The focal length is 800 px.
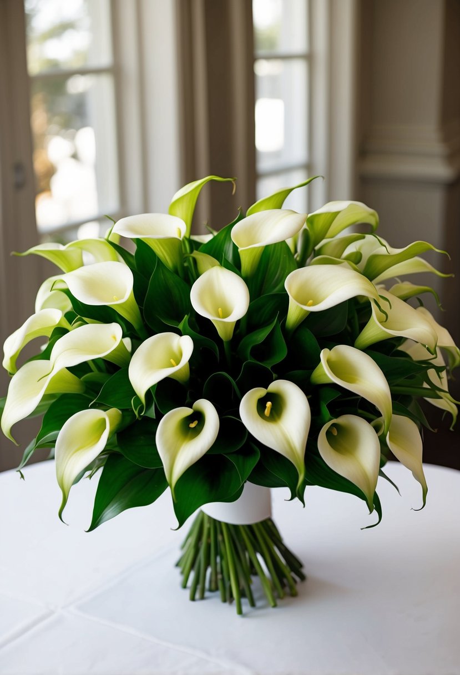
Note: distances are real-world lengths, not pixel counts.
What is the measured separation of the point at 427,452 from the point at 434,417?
0.27 m

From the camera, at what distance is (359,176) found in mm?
2859

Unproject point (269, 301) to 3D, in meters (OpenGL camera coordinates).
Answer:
(0.04, 0.03, -0.74)

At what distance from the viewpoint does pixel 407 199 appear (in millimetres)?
2877

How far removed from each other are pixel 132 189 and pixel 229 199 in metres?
0.29

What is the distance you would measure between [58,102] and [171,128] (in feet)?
0.92

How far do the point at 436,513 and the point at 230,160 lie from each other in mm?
1356

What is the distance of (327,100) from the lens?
271 cm

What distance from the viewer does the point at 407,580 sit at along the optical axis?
874 mm

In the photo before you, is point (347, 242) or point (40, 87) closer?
point (347, 242)

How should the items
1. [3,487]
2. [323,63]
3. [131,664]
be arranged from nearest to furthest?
[131,664]
[3,487]
[323,63]

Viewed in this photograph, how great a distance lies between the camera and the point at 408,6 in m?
2.74

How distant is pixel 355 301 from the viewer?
0.81 m

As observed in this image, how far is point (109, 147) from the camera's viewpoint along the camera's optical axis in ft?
6.44

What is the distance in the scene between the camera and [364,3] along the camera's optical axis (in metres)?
2.69

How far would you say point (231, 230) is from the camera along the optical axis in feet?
2.45

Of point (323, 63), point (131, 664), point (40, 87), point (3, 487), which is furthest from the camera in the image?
point (323, 63)

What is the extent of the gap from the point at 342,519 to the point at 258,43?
176cm

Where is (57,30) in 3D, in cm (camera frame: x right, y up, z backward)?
(-37, 67, -175)

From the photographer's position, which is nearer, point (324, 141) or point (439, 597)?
point (439, 597)

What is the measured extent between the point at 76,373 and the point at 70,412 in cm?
4

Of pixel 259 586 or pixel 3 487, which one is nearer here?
pixel 259 586

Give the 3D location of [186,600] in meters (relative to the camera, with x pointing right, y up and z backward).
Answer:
(-0.05, -0.27, -0.84)
